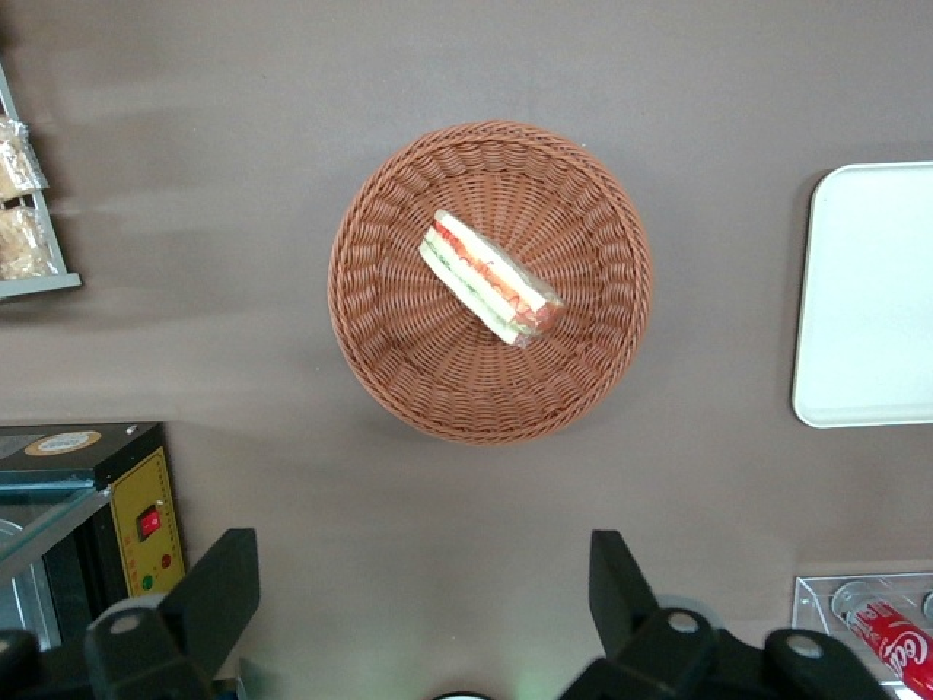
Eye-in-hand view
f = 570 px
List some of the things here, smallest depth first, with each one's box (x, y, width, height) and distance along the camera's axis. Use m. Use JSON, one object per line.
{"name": "plastic wrapped bread", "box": [418, 210, 146, 137], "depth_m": 0.445}
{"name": "gray metal rack", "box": [0, 64, 82, 236], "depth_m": 0.483}
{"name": "plastic wrapped bread", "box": [0, 207, 58, 73], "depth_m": 0.511}
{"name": "brown wicker basket", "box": [328, 121, 324, 324], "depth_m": 0.533}
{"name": "red soda can", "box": [831, 582, 102, 118], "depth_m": 0.577}
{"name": "white tray", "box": [793, 162, 140, 265], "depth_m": 0.589}

